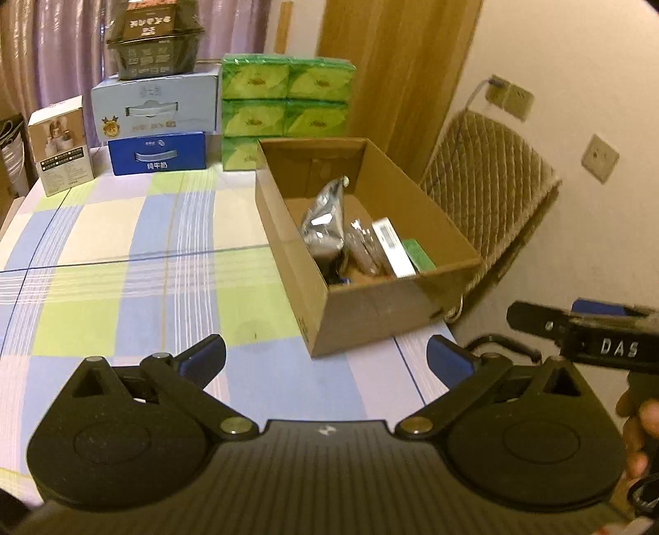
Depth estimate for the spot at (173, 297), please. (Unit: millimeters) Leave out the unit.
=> 389
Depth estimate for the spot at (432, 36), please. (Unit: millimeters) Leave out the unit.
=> 704
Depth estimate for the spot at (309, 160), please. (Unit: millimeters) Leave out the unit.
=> 538
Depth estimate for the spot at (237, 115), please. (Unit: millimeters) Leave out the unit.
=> 544
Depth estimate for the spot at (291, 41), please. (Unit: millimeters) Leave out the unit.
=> 843
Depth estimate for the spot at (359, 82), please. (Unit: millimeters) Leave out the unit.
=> 774
